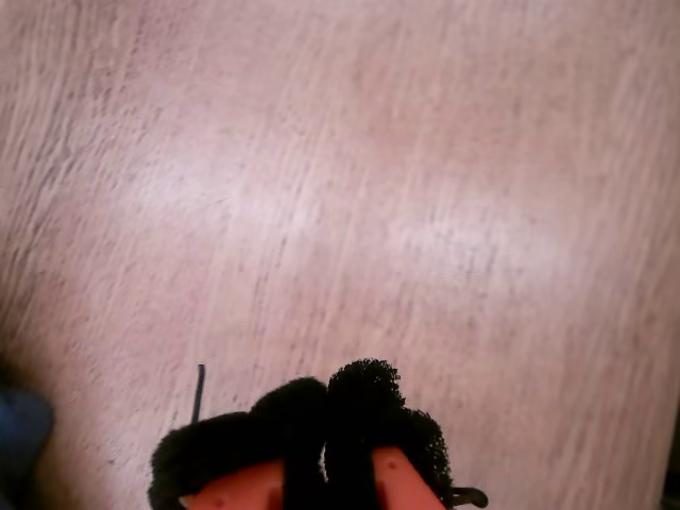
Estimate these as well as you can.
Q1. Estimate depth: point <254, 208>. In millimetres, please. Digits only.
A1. 156

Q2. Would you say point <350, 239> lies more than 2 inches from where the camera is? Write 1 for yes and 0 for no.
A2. 1

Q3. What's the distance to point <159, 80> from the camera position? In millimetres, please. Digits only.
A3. 169

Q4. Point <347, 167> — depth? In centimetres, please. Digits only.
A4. 15.3

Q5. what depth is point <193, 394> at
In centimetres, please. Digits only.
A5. 14.9

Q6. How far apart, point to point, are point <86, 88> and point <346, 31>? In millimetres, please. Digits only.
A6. 126

